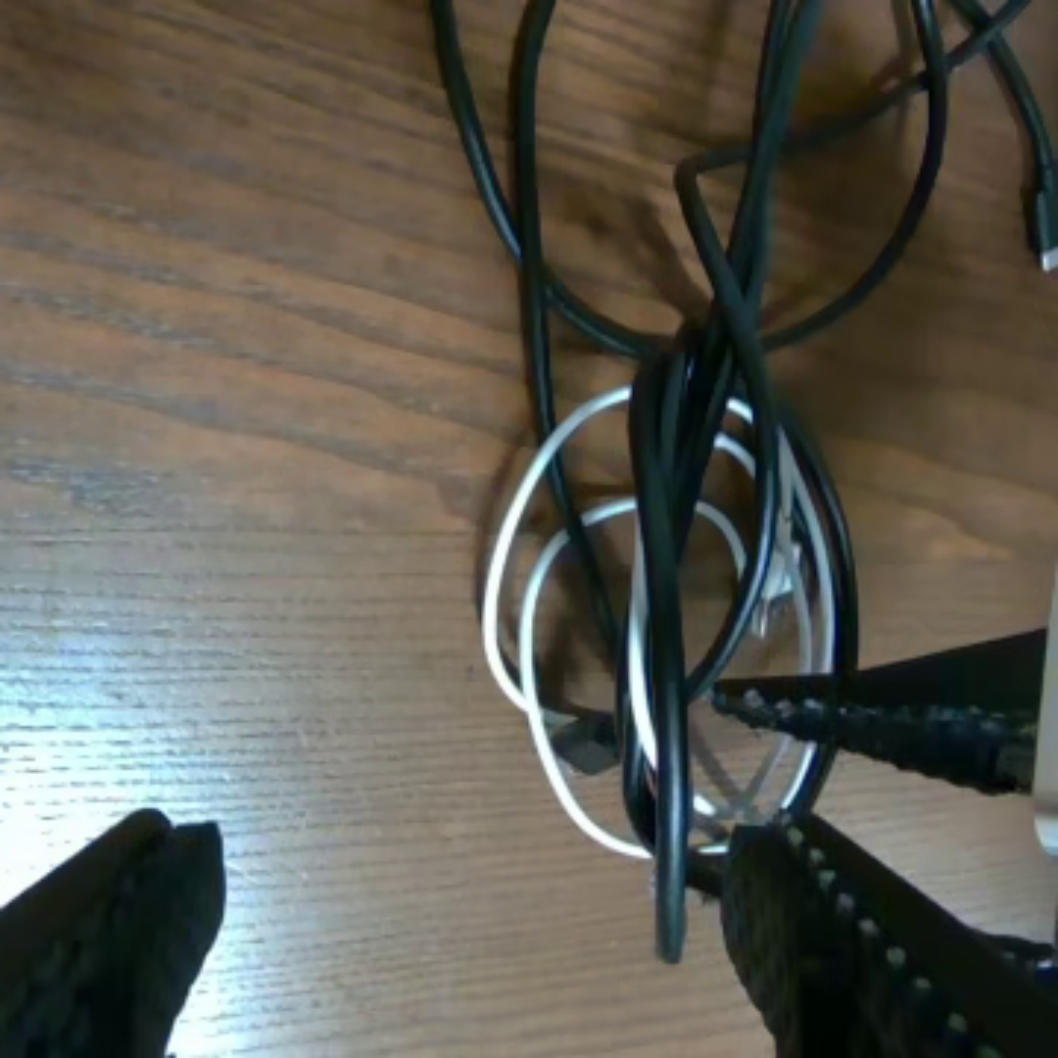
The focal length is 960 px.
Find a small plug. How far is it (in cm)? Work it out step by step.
Location: (1047, 195)
Edge pixels: (1049, 168), (1049, 271)
Apparent size = 271 - 168 = 103 px
Physical size ≈ 2.9 cm
Depth = focal length · physical size / apparent size = 960 · 2.9 / 103 = 27.0 cm
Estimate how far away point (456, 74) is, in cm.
19.7
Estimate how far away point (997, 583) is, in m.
0.317
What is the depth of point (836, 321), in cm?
26.0
